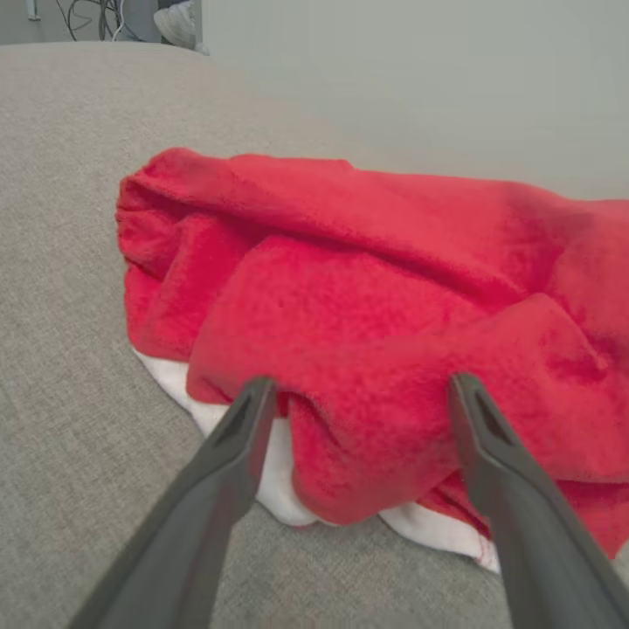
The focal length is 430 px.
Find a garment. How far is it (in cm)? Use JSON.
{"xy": [409, 315], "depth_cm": 13.0}
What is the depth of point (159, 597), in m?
0.057
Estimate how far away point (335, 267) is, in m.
0.140
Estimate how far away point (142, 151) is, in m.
0.261
